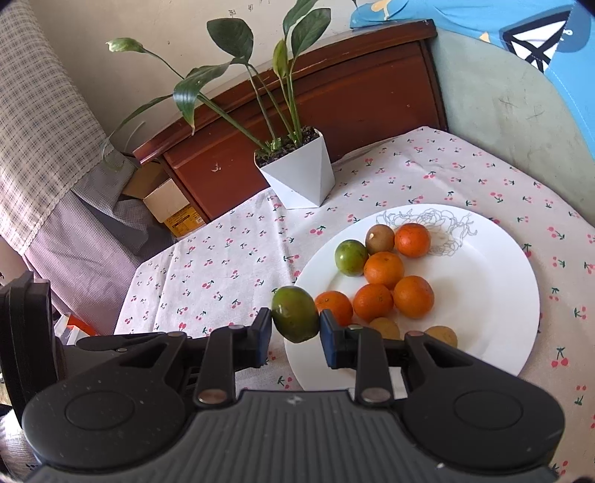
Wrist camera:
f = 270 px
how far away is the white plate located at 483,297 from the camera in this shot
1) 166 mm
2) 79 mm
1) 166 mm
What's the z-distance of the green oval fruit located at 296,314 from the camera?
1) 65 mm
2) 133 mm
2) 133 mm
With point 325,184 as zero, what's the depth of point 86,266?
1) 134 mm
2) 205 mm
1) 134 mm
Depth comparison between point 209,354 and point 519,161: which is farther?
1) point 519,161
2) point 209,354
1) point 519,161
